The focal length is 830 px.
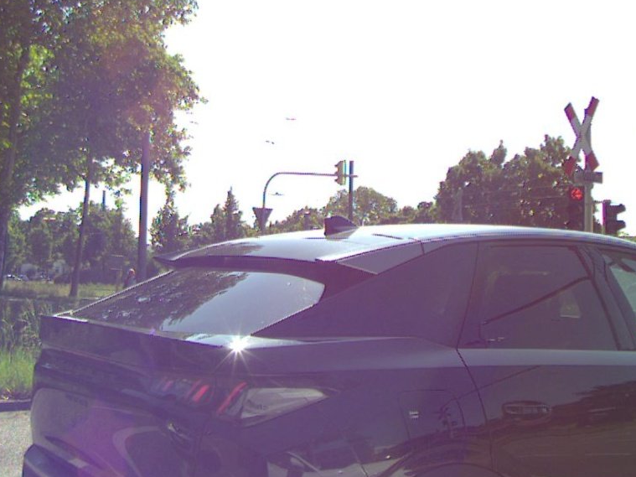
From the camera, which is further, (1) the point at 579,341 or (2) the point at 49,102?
(2) the point at 49,102

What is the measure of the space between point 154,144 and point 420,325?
35206mm

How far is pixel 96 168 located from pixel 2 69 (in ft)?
71.4

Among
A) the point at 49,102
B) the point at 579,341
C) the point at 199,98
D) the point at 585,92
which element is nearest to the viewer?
the point at 579,341

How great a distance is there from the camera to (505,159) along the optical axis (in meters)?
67.7

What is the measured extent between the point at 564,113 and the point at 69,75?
12.0 m

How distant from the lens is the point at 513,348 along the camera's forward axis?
3507 millimetres

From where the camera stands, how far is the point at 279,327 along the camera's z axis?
7.96 ft

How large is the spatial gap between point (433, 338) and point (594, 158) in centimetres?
1215

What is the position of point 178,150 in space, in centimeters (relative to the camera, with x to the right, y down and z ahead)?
(-662, -401, 3845)

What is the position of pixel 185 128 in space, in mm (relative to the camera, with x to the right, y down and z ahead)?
(-5684, -4467, 34684)

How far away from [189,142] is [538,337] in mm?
35934

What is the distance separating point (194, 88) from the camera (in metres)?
26.5

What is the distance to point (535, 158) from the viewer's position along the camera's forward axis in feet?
218

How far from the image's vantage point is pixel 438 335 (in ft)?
12.6

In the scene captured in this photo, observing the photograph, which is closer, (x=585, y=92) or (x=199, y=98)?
(x=585, y=92)

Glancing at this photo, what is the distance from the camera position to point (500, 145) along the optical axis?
67.6 meters

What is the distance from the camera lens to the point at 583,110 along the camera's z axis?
15.4 m

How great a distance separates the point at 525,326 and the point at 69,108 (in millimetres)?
17816

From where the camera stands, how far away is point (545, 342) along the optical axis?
3.39 m

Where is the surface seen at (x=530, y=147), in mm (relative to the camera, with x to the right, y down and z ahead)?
(15783, -6640, 67626)

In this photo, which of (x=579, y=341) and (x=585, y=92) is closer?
(x=579, y=341)

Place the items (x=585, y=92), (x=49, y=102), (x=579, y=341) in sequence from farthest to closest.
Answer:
(x=49, y=102)
(x=585, y=92)
(x=579, y=341)
